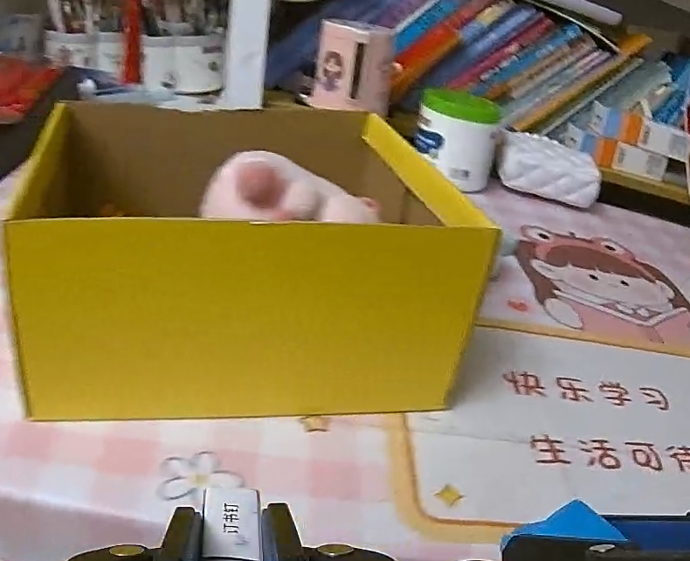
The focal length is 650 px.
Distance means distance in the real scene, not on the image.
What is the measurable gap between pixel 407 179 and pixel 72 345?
0.777ft

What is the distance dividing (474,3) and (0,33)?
26.50 inches

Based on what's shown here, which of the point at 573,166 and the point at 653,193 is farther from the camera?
the point at 653,193

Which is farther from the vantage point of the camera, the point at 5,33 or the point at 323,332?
the point at 5,33

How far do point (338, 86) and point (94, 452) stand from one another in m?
0.497

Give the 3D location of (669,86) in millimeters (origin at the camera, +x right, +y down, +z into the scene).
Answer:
(479, -290, 841)

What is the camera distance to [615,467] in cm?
36.2

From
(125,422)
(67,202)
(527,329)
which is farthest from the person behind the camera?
(527,329)

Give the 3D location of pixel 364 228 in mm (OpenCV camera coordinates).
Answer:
(9, -24, 300)

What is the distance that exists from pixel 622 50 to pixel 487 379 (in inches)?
25.01

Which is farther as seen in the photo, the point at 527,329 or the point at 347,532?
the point at 527,329

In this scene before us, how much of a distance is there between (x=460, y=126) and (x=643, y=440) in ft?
1.346

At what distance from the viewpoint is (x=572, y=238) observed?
2.227ft

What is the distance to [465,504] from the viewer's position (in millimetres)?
317

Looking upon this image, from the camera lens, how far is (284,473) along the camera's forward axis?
313 millimetres

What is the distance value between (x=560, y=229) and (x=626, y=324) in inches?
7.61

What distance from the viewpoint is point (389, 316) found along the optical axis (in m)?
0.331

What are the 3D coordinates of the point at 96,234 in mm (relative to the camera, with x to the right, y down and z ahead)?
(-106, -21, 266)

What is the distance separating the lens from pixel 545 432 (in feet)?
1.247

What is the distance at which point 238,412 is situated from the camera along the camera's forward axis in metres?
0.339

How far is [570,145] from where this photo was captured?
33.29 inches

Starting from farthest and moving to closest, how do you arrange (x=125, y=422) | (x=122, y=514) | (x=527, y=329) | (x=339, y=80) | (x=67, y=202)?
(x=339, y=80)
(x=527, y=329)
(x=67, y=202)
(x=125, y=422)
(x=122, y=514)

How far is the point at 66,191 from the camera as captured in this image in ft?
1.416
